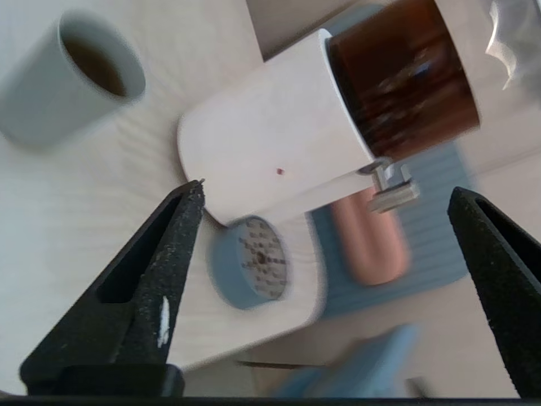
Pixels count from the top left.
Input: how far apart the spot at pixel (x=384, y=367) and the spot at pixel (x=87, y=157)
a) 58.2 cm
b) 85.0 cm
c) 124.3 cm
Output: b
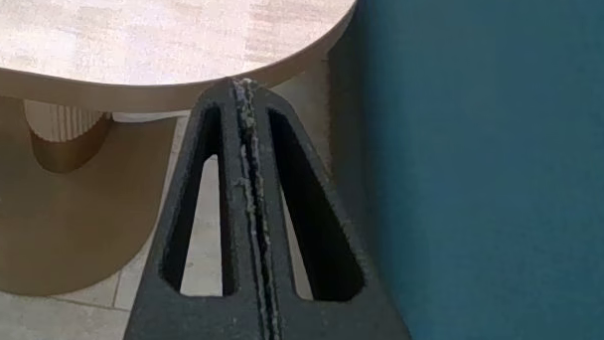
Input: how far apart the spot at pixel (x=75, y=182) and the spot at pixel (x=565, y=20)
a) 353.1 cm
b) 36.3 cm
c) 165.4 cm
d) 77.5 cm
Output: d
